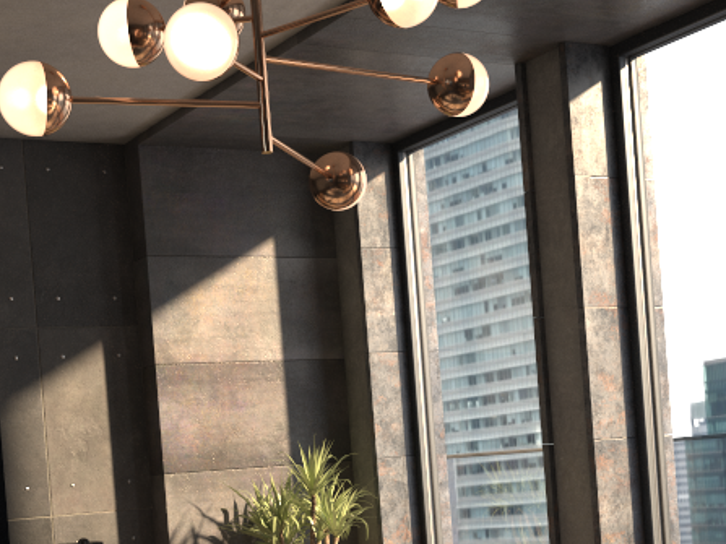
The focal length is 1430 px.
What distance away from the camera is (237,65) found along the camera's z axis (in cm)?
396

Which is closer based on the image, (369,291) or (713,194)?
(713,194)

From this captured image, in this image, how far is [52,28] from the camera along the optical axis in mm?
6119

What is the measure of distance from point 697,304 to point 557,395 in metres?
0.80

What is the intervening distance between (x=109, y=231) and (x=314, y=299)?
124cm

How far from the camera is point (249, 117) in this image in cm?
763

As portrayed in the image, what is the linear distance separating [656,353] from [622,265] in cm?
44

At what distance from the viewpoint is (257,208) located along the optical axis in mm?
8330

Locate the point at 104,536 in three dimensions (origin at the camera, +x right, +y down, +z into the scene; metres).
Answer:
(-1.42, 1.44, 7.75)

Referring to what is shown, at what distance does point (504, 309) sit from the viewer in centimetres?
757

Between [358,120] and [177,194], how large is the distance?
1084 mm

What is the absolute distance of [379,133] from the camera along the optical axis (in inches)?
324

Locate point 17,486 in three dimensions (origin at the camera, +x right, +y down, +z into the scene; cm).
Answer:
(-184, 113, 755)

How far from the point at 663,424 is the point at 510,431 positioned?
1.16m

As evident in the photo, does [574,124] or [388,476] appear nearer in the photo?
[574,124]

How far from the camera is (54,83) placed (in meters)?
3.80

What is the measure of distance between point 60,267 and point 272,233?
123 cm

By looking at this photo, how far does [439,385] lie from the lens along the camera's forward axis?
8.08 meters

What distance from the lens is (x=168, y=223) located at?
26.4ft

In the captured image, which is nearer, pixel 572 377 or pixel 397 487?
pixel 572 377

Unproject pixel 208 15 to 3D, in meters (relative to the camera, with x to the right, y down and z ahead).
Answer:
(-0.38, -0.62, 3.68)
